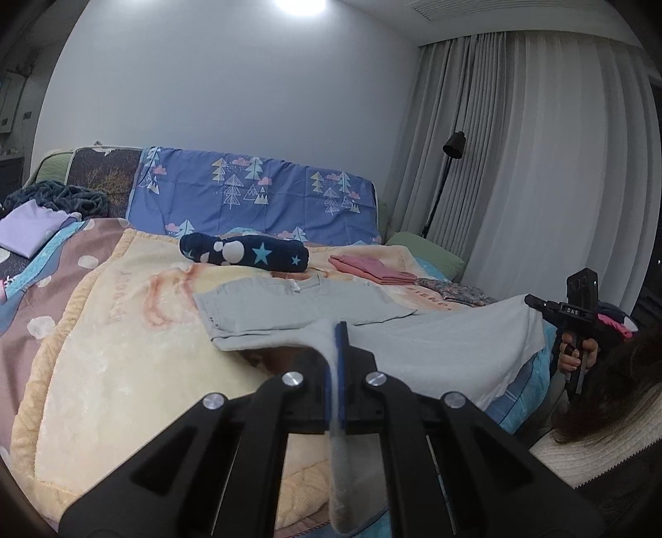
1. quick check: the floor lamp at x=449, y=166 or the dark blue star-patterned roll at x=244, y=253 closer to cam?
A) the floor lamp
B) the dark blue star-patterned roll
B) the dark blue star-patterned roll
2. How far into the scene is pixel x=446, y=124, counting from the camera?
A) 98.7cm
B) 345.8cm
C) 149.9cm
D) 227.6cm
C) 149.9cm
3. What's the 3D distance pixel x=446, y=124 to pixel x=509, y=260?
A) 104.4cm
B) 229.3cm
A) 104.4cm
